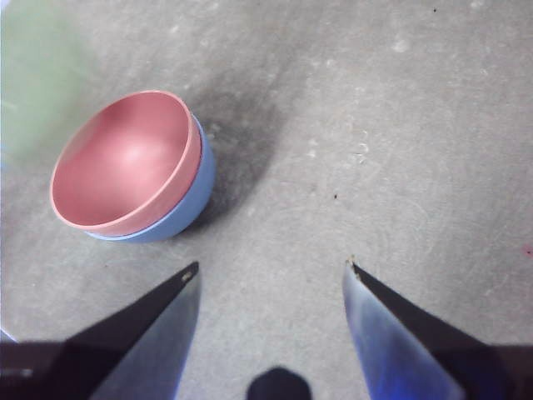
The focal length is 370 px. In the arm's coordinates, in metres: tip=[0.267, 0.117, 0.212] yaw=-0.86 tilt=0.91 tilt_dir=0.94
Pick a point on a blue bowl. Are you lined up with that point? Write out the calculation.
Blue bowl: at (180, 213)
Going straight down, the gripper lands at: (339, 349)
Offset right in the picture ≈ -0.120 m
Offset up in the picture ≈ 0.102 m
Picture right, in the arm's axes = (cos(yaw), sin(yaw)) = (cos(-0.86), sin(-0.86)) = (0.652, -0.758)
Picture up, in the arm's axes = (-sin(yaw), cos(yaw)) = (0.758, 0.652)
Move = offset right * picture right + offset up * picture up = -0.120 * (0.652, -0.758) + 0.102 * (0.758, 0.652) = (-0.001, 0.157) m
Target = tip + move = (0.267, 0.117) + (-0.001, 0.157) = (0.266, 0.274) m
Length of the move = sqrt((-0.001)^2 + 0.157^2) = 0.157 m
Lined up (within 0.02 m)? 0.157 >= 0.02, so no
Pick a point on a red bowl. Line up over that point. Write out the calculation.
Red bowl: at (126, 159)
Going straight down, the gripper lands at: (339, 349)
Offset right in the picture ≈ -0.210 m
Offset up in the picture ≈ 0.191 m
Picture right, in the arm's axes = (cos(yaw), sin(yaw)) = (cos(-0.86), sin(-0.86)) = (0.652, -0.758)
Picture up, in the arm's axes = (-sin(yaw), cos(yaw)) = (0.758, 0.652)
Move = offset right * picture right + offset up * picture up = -0.210 * (0.652, -0.758) + 0.191 * (0.758, 0.652) = (0.008, 0.284) m
Target = tip + move = (0.267, 0.117) + (0.008, 0.284) = (0.275, 0.401) m
Length of the move = sqrt(0.008^2 + 0.284^2) = 0.284 m
Lined up already (within 0.02 m)? 0.284 >= 0.02, so no
